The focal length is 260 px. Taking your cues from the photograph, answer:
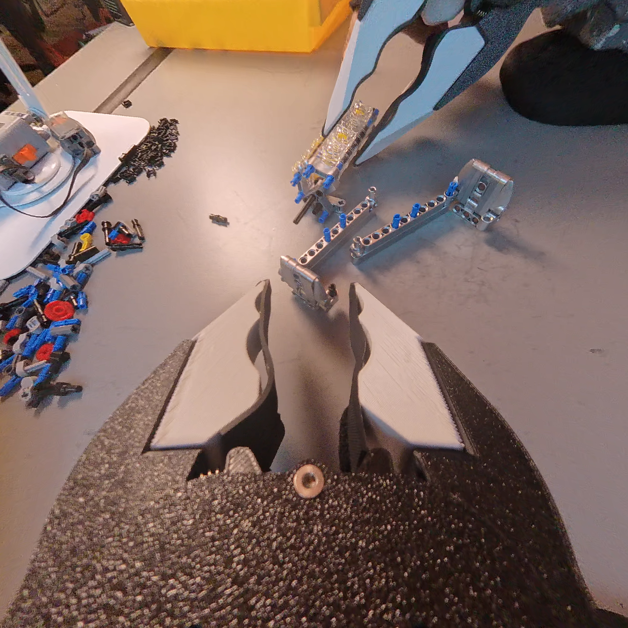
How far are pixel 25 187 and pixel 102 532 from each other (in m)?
0.362

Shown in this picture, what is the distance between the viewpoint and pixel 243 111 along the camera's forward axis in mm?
293

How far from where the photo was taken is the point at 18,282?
22.3 cm

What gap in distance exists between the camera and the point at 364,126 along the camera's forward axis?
205mm

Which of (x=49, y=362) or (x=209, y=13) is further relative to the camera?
(x=209, y=13)

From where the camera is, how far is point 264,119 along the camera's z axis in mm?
282

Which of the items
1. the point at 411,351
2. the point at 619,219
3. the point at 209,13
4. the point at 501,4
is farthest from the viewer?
the point at 209,13

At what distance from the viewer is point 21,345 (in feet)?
0.615

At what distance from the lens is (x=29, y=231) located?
0.242 metres

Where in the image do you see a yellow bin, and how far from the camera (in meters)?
(231,24), 0.326 meters

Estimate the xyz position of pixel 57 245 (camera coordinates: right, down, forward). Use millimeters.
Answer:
(-224, -59, 230)

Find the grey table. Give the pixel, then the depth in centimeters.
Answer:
(509, 340), 15.7 centimeters

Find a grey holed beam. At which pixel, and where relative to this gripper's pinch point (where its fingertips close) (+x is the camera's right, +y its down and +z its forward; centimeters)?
(334,234), offset (1.5, -4.2, 3.3)

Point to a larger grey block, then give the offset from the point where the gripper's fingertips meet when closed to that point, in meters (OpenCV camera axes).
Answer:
[482, 193], offset (0.112, -0.066, 0.023)

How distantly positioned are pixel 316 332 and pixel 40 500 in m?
0.185

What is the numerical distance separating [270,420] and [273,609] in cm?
11.9

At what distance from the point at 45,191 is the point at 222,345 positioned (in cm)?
31.3

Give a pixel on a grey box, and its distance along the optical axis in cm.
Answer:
(24,153), 25.5 cm

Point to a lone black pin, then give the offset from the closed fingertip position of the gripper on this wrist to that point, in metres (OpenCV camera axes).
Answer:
(219,219), offset (-0.080, -0.066, 0.070)

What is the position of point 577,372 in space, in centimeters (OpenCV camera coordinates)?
(14.6, 3.2, 14.6)

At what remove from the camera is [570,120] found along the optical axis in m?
0.221

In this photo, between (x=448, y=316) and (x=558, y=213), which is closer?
(x=448, y=316)

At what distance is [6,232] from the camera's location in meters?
0.245
